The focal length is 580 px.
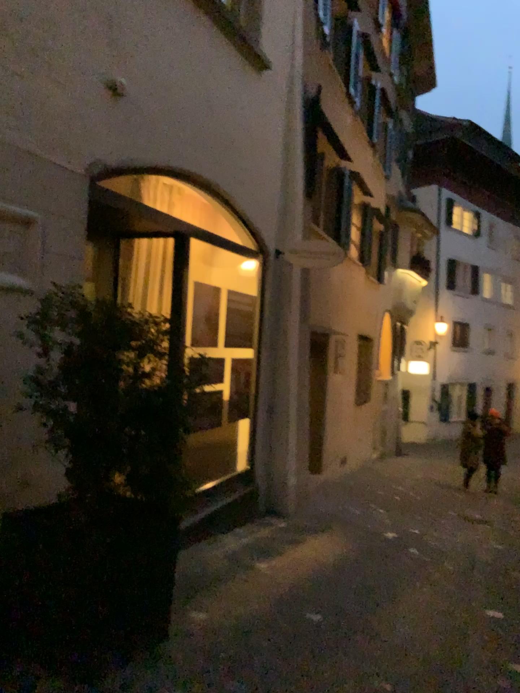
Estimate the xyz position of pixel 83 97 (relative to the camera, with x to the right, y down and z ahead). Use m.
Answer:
(-0.95, -1.31, 3.14)

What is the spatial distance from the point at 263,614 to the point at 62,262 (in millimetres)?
2231

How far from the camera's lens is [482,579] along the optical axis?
457 centimetres

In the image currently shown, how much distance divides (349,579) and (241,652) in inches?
59.6

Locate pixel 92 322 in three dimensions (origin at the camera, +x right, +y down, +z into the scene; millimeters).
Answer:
(-712, -72, 2467)

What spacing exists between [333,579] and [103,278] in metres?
2.77

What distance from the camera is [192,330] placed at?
468cm

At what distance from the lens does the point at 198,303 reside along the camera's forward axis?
4.73 m

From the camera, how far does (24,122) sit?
109 inches

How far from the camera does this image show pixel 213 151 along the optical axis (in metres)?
4.55

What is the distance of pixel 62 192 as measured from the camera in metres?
3.02

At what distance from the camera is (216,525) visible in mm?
4941

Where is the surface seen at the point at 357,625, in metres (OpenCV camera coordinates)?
(0.56, 1.64, 3.30)

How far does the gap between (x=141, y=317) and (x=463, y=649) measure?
2512 millimetres

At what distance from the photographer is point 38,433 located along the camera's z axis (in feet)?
9.66

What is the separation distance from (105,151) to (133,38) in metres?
0.79

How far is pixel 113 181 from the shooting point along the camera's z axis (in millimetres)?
3465
